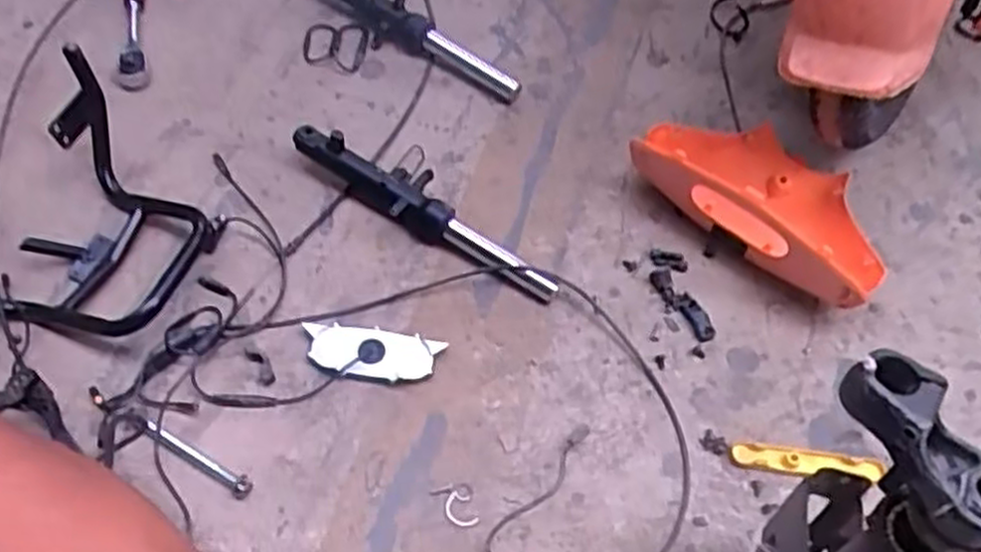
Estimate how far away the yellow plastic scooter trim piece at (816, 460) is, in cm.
81.0
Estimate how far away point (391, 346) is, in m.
0.83
